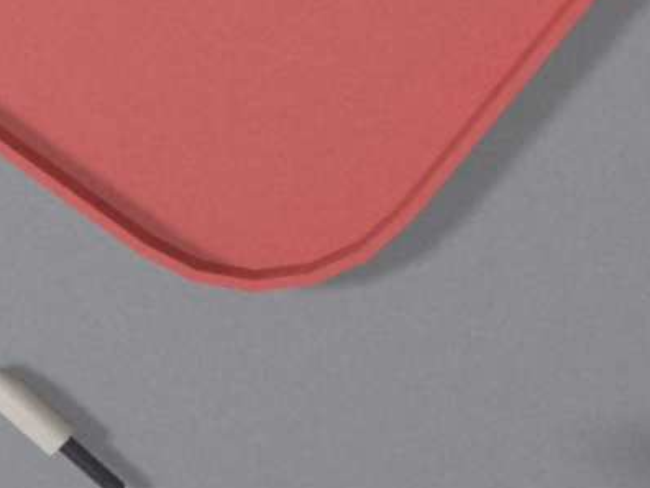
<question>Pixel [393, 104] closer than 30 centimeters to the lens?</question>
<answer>Yes</answer>
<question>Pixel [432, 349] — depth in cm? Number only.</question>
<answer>18</answer>
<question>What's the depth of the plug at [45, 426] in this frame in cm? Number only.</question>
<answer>18</answer>
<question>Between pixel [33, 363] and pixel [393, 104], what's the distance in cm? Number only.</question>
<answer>10</answer>
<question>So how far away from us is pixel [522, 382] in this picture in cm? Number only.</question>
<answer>19</answer>
